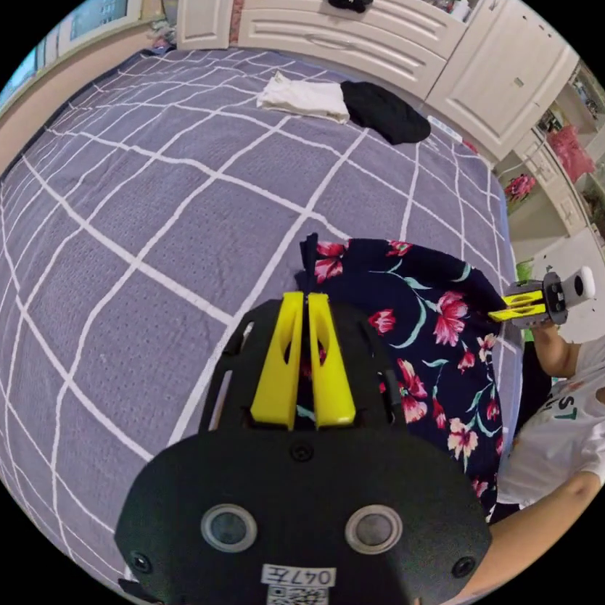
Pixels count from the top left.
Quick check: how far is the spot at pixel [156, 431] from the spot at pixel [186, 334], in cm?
Around 11.6 centimetres
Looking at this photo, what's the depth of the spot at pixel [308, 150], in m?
Around 0.328 metres
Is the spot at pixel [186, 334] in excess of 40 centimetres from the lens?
No
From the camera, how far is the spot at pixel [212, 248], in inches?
Around 9.4 inches
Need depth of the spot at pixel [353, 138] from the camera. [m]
Around 0.376 metres
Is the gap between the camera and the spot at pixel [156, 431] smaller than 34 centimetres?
Yes
